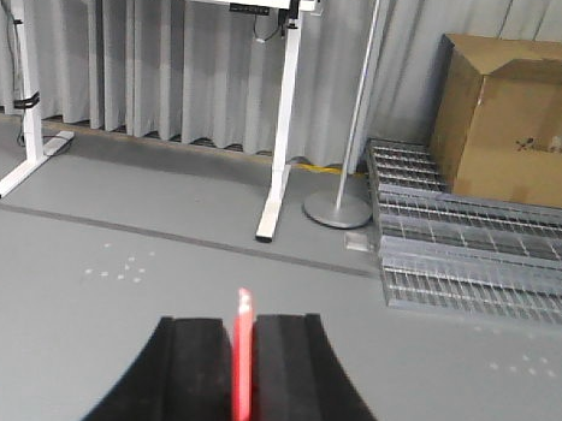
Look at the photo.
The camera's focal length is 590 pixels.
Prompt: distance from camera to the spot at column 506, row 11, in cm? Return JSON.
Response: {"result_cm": 247.5}

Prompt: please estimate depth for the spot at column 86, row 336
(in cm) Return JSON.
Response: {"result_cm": 157.8}

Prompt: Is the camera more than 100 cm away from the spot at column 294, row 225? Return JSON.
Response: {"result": true}

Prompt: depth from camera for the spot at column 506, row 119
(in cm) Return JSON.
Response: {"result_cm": 202.5}

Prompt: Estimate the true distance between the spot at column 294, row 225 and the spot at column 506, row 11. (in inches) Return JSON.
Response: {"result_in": 48.6}

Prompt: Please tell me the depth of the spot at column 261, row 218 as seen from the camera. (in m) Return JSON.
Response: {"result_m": 2.211}

